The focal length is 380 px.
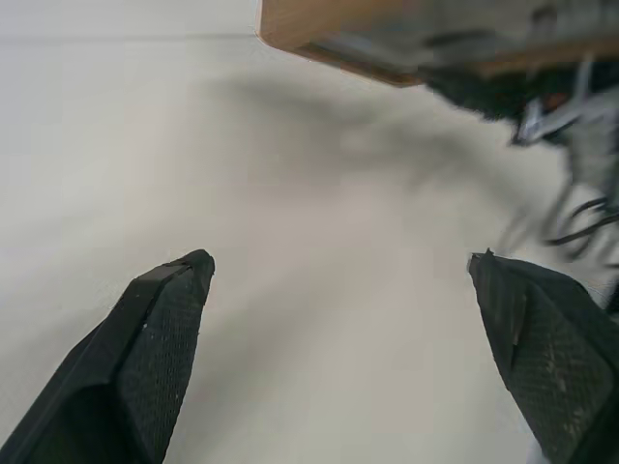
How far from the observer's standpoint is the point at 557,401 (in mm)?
65

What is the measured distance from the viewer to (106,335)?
0.063 meters

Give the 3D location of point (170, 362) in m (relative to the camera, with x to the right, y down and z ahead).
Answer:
(-0.027, 0.026, 0.075)

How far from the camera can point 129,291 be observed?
2.89 inches

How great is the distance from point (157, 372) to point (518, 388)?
0.071 m

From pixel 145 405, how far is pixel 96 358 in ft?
0.040

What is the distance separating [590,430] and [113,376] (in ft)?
0.243

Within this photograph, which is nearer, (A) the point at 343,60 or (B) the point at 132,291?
(B) the point at 132,291

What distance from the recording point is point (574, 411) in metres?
0.062

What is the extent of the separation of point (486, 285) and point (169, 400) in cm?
7.7

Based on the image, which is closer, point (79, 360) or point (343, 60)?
point (79, 360)

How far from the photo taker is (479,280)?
0.099 meters

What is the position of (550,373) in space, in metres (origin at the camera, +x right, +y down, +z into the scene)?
(0.043, 0.025, 0.067)

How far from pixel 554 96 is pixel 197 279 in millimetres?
249

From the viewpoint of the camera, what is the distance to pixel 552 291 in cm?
7.1

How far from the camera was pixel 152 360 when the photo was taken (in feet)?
0.219

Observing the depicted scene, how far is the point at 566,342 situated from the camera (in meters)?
0.064

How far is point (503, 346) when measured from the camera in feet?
0.274

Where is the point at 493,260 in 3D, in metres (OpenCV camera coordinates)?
(0.044, 0.006, 0.091)
